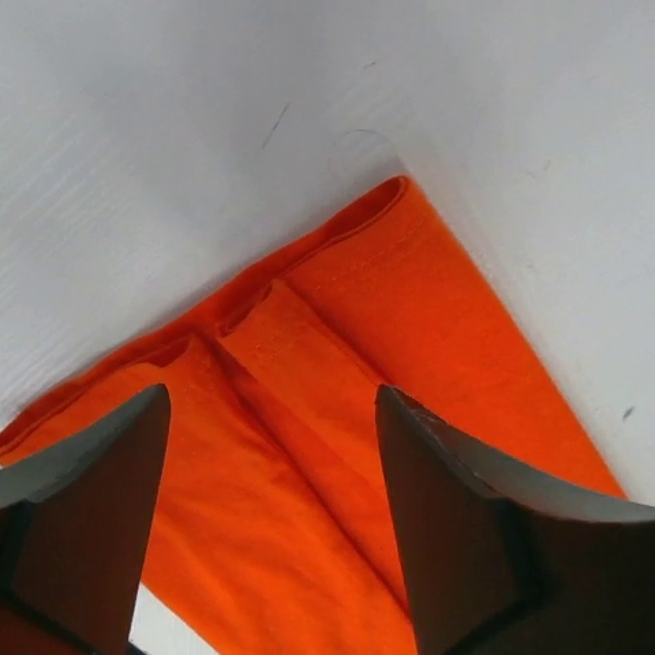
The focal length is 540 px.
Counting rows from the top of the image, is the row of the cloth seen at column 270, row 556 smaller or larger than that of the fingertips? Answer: larger
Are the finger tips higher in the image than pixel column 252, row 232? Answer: no
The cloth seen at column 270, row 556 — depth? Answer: 0.250 metres
